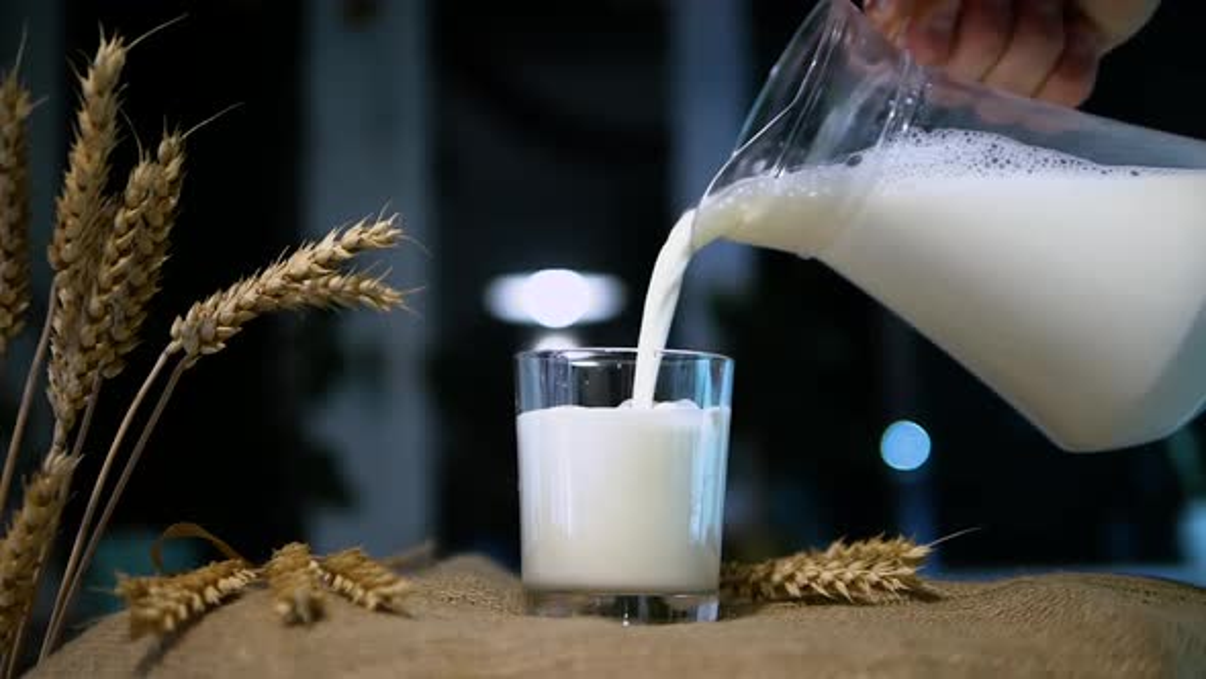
Depth reading at the glass of milk @ (622, 483)? 68 centimeters
Depth reading at the glass rim? 70 centimeters
Grasp planning: width of the glass of milk @ (622, 483)? 7 centimeters
